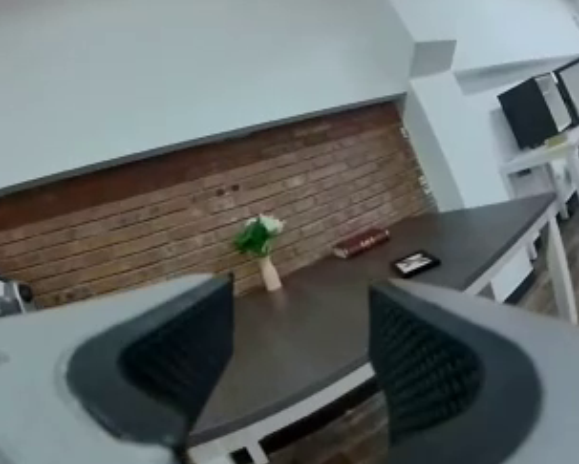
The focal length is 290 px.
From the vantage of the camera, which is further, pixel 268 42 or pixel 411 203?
pixel 411 203

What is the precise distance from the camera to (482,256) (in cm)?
67.1

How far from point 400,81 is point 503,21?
186.8 cm

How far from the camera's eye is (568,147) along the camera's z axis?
127.3cm

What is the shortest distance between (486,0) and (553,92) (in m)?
1.231

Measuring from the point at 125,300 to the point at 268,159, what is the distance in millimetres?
1301

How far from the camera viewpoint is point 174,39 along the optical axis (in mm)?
1067

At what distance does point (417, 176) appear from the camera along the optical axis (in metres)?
1.588

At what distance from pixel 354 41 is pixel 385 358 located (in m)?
1.697

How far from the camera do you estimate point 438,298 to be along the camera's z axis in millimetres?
86

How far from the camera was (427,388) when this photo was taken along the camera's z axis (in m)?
0.078

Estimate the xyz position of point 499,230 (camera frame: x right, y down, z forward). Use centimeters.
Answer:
(62.3, 3.0, 76.6)

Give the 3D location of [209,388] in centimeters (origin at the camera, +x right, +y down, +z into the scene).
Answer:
(-2.6, 5.3, 9.6)

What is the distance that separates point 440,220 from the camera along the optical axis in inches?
46.02

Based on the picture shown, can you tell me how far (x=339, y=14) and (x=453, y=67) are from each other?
35.42 inches

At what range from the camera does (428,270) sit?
2.509 feet

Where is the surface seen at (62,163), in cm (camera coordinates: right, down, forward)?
(-88.9, -20.8, 95.2)

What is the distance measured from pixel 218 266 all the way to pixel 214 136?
55.1 centimetres

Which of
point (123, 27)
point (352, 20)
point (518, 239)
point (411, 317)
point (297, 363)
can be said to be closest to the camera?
point (411, 317)

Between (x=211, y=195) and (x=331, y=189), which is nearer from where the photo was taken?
(x=211, y=195)

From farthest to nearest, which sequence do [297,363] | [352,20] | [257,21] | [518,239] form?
[352,20]
[257,21]
[518,239]
[297,363]

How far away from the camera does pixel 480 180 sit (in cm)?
148.9

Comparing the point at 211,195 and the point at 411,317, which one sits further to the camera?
the point at 211,195
